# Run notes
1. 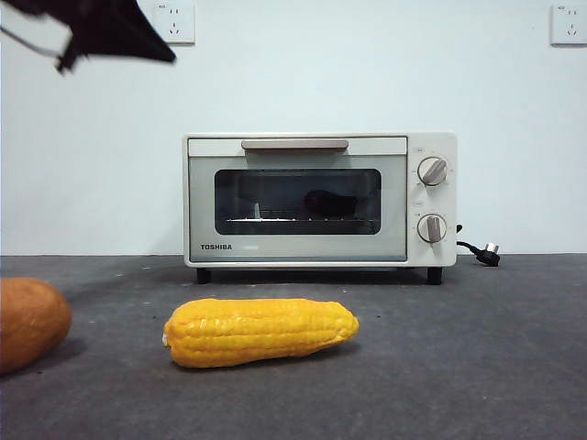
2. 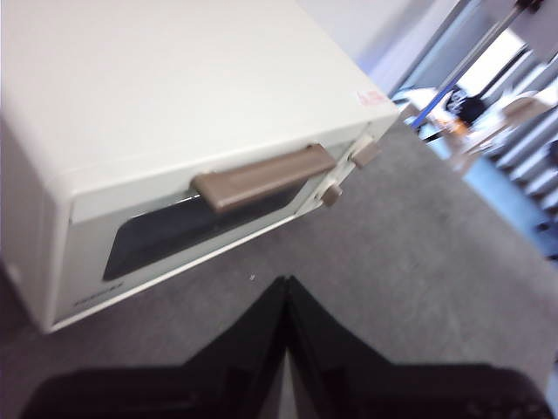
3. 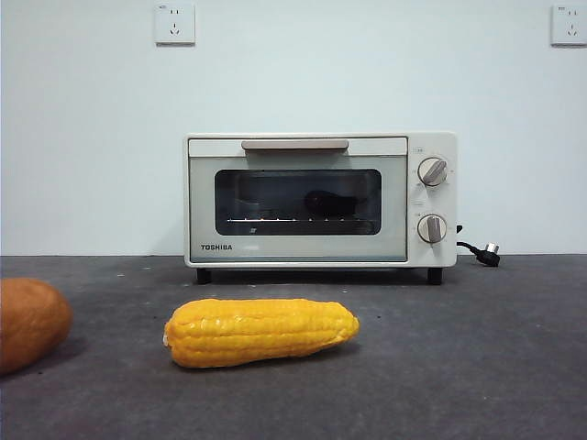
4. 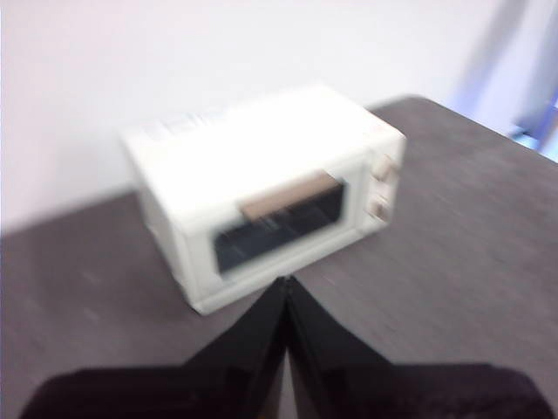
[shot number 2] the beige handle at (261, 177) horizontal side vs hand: left
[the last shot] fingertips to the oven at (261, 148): 448 millimeters
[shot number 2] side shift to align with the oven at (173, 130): left 71 millimeters
